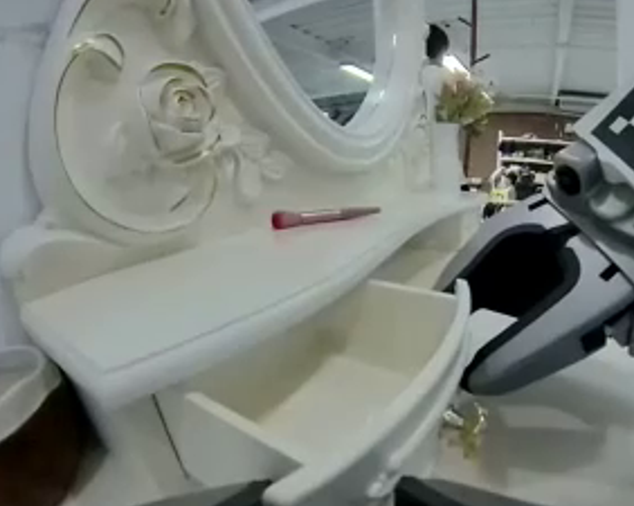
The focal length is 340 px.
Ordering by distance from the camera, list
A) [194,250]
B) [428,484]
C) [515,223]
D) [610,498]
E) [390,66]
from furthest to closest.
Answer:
[390,66] > [194,250] > [515,223] > [610,498] > [428,484]

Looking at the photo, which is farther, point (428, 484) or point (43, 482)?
point (43, 482)

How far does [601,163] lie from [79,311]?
0.268m

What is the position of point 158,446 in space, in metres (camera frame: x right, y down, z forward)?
(-0.068, 0.079, 0.120)

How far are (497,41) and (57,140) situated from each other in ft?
15.779

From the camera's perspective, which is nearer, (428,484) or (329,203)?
(428,484)

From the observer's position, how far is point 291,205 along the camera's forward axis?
1.141 ft

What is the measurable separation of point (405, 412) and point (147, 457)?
112 millimetres

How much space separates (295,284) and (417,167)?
54.6 cm

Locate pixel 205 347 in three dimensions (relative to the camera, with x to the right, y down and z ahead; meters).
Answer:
(-0.039, 0.032, 0.111)

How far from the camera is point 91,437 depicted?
0.163m

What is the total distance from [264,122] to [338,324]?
0.195 m

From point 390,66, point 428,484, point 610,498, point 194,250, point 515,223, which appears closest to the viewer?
point 428,484

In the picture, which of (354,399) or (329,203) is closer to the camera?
(354,399)

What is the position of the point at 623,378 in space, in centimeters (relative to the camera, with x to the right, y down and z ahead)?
(24.6, 8.9, 19.9)

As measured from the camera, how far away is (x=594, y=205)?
0.491ft

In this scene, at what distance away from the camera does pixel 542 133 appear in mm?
3982

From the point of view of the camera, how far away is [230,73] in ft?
0.863

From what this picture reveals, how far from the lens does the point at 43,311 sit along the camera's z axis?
0.488ft

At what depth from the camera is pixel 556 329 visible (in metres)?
0.138

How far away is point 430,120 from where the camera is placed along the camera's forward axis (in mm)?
677

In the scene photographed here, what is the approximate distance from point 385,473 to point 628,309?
14.2 centimetres

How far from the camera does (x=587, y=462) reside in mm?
133
